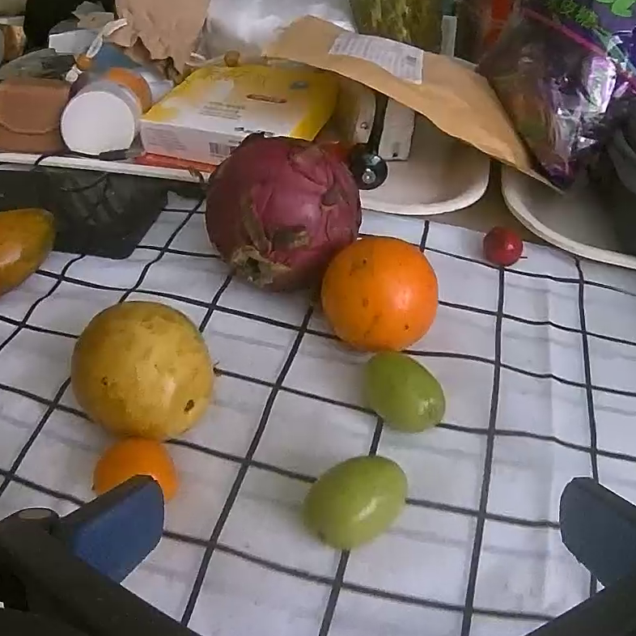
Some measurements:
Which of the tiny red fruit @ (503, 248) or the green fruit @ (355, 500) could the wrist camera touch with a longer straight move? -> the tiny red fruit
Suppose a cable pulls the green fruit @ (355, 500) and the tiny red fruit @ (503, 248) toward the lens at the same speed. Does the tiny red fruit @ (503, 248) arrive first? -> no
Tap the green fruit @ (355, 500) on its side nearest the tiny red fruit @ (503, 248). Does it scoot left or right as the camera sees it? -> left
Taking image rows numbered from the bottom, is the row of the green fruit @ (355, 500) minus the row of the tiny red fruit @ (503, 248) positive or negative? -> negative
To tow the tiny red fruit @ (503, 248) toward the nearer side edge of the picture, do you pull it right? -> yes
